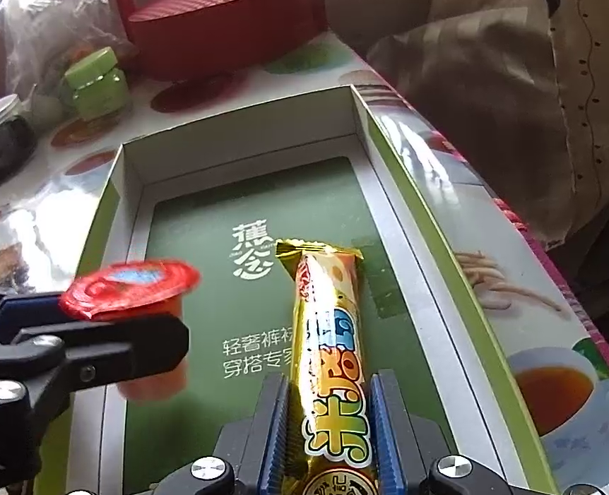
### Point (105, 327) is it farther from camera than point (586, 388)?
no

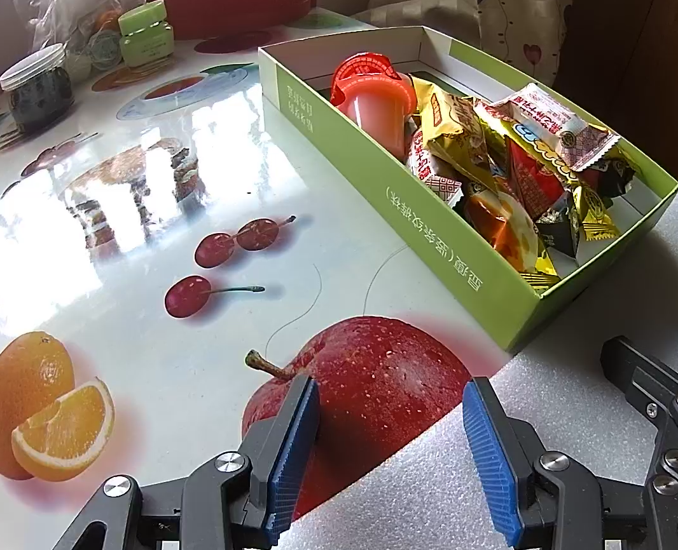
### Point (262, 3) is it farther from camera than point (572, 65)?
no

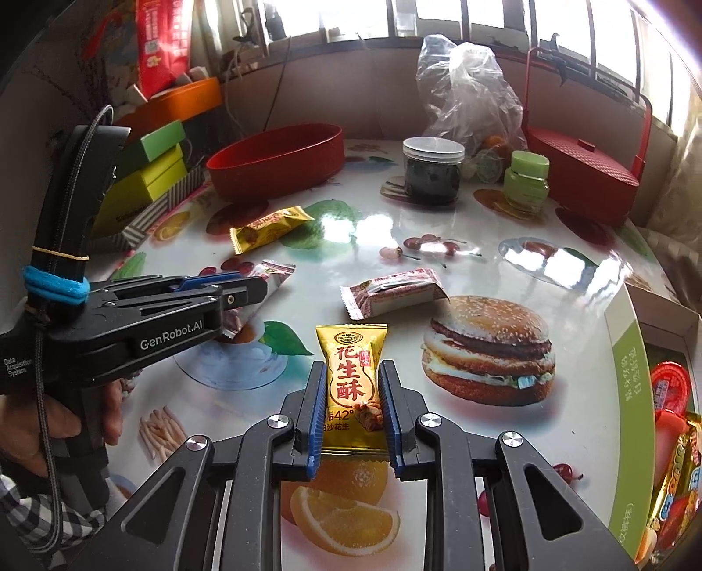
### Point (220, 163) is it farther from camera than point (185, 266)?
yes

